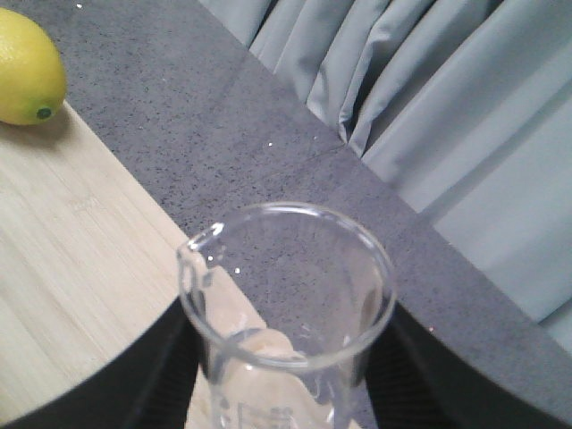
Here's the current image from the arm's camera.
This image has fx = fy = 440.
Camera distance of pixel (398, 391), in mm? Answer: 91
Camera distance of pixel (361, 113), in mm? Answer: 559
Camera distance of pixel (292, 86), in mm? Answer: 607
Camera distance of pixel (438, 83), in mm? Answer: 491
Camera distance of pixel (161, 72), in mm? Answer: 470
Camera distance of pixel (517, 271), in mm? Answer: 515
